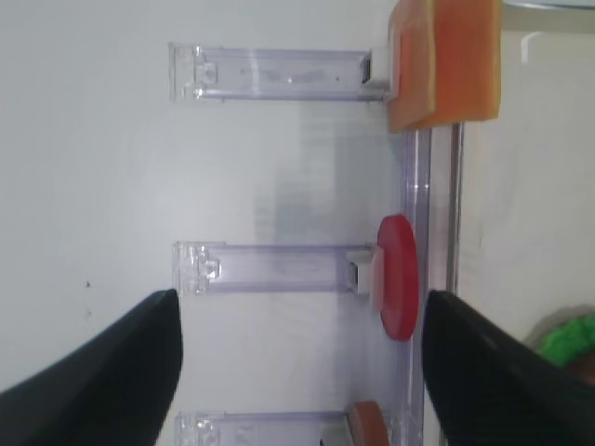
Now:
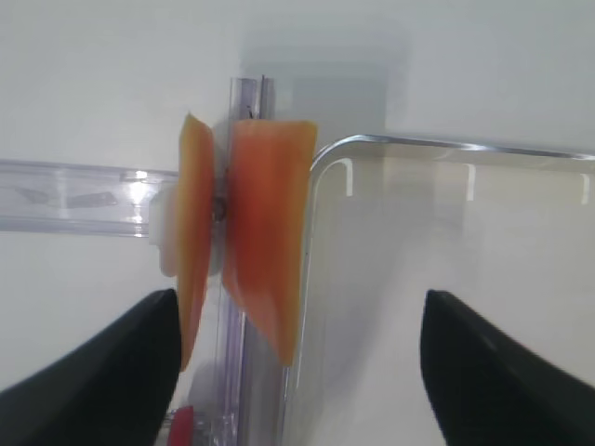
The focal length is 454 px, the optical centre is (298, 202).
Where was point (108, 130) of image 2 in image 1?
[317, 27]
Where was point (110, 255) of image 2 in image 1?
[318, 119]
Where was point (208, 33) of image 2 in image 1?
out of view
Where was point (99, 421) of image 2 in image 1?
on the gripper
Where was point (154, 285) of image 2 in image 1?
[349, 141]
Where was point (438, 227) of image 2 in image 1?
[558, 87]
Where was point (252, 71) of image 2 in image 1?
out of view
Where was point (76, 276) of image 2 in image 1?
[296, 136]
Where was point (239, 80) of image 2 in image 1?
out of view
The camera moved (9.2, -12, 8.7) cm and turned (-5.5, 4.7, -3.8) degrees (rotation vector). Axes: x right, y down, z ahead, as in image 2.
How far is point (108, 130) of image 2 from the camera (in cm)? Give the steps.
In image 1: (317, 27)
Lens distortion: small
With the camera's turn undone = (317, 27) rotated by (5.5, -4.7, 3.8) degrees = (293, -24)
Shift in x = 293 - 108 = 185 px
Pixels from centre = 293 - 298 = -5 px
Depth = (focal length * move right - pixels from centre * move ahead) / shift = (454 * 9.2 - (-5) * 8.7) / 185 = (4176.8 - (-43.5)) / 185 = 4220.3 / 185 = 22.8 cm
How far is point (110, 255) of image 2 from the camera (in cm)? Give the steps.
In image 1: (318, 119)
Lens distortion: small
With the camera's turn undone = (318, 119) rotated by (5.5, -4.7, 3.8) degrees = (288, 73)
Shift in y = 73 - 255 = -182 px
Pixels from centre = 73 - 202 = -129 px
Depth = (focal length * move down - pixels from centre * move ahead) / shift = (454 * (-12) - (-129) * 8.7) / (-182) = (-5448 - (-1122.3)) / (-182) = -4325.7 / (-182) = 23.8 cm
